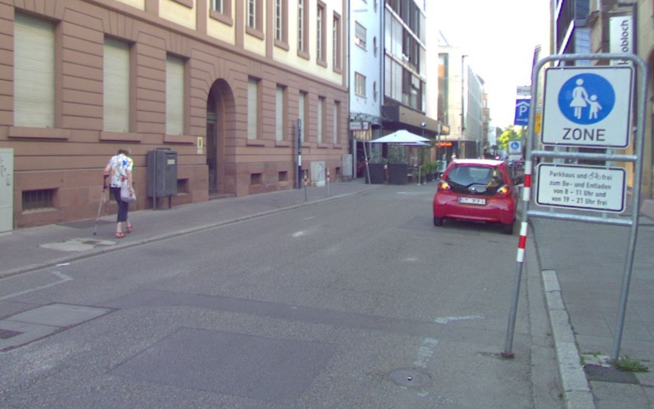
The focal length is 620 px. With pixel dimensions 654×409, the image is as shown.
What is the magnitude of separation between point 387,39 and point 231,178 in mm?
26056

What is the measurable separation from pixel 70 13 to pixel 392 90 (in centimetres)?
3501

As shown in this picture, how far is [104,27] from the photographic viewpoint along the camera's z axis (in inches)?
517

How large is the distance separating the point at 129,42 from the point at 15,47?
3.80 meters

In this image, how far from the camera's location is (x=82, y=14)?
1242cm

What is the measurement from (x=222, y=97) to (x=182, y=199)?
4.67 m

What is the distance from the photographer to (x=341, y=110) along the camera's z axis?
107ft

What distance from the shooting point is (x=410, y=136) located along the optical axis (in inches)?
1413

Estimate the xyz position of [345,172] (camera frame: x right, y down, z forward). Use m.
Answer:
(0.90, -1.62, 32.82)

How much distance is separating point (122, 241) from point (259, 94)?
12699 millimetres

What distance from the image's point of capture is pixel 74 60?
40.0 ft

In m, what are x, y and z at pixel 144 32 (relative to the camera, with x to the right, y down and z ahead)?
(-4.48, -4.09, 14.67)

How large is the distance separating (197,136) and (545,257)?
34.3 ft

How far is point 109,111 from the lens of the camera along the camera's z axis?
13.8m

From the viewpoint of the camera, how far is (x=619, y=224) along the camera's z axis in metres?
13.5

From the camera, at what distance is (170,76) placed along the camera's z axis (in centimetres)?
1639

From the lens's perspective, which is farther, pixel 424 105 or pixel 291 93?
pixel 424 105

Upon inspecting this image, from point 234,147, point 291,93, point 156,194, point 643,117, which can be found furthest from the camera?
point 291,93

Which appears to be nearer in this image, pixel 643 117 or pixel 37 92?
pixel 643 117

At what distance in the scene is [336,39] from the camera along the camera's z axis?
32.3m

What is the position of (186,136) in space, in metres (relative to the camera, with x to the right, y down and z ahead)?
(-3.98, -1.85, 17.20)

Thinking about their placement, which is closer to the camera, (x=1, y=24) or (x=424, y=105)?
(x=1, y=24)

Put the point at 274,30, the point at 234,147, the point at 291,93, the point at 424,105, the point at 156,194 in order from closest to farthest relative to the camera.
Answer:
the point at 156,194 < the point at 234,147 < the point at 274,30 < the point at 291,93 < the point at 424,105
